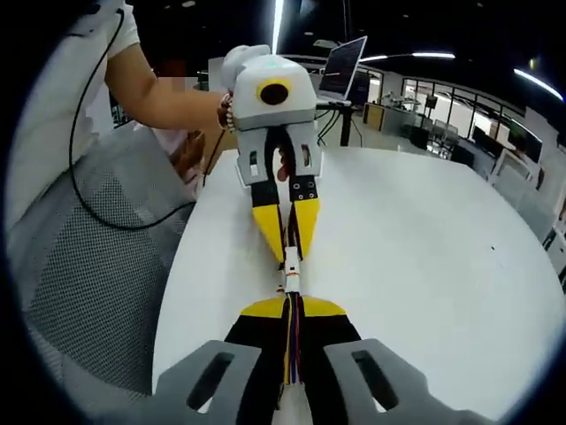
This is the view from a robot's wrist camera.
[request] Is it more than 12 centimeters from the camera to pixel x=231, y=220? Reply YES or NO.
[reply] YES
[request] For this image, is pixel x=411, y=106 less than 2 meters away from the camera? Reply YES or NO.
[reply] NO
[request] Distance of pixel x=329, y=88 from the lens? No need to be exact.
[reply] Around 0.58 meters.
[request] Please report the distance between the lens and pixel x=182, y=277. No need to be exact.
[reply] Around 0.19 meters.
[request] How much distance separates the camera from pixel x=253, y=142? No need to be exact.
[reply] I'd estimate 0.17 meters.
